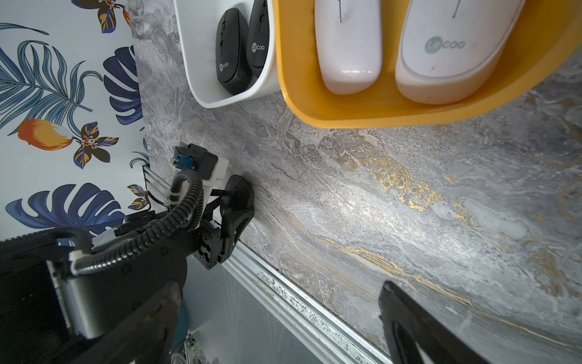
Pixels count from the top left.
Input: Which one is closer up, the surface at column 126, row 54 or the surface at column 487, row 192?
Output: the surface at column 487, row 192
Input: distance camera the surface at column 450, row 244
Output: 17.5 cm
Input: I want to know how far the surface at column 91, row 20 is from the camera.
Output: 51.1 cm
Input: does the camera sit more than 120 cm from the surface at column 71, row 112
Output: no
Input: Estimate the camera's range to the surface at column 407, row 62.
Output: 14.1 cm
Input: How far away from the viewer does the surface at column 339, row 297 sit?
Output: 26.4 cm
